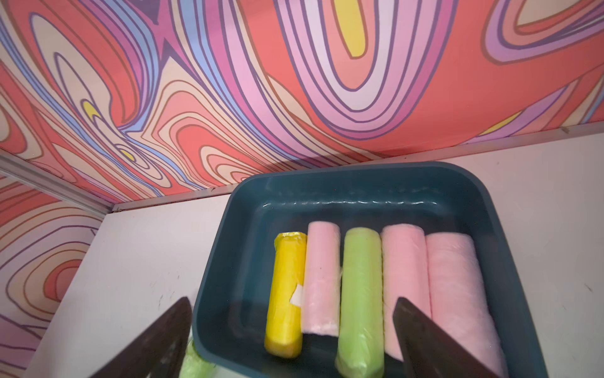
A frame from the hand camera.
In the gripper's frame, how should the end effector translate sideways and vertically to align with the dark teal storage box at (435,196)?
20.2 cm to the right / 5.5 cm down
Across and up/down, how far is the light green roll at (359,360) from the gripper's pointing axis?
7.0 cm to the right / 16.1 cm down
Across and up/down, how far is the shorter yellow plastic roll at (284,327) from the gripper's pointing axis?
1.1 cm to the left / 17.9 cm down
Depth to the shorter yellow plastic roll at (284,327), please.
roughly 26.9 cm
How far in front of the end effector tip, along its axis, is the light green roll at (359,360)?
roughly 6.2 cm
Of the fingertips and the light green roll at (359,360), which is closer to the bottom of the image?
the light green roll at (359,360)
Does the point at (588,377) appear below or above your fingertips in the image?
below
